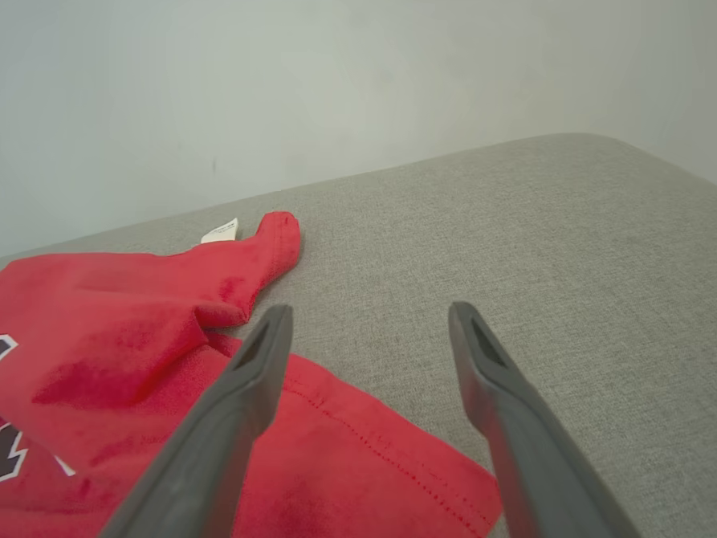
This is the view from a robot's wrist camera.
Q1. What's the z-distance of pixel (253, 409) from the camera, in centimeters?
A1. 8.2 centimetres

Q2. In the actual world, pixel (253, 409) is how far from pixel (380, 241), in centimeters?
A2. 21.0 centimetres

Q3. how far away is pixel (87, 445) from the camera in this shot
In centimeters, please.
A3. 16.6 centimetres

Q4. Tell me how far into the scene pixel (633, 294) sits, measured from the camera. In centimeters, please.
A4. 19.9 centimetres

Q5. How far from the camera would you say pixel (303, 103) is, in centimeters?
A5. 53.9 centimetres

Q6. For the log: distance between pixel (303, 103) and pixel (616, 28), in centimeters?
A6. 42.5 centimetres

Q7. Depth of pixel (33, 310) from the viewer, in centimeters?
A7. 21.2 centimetres

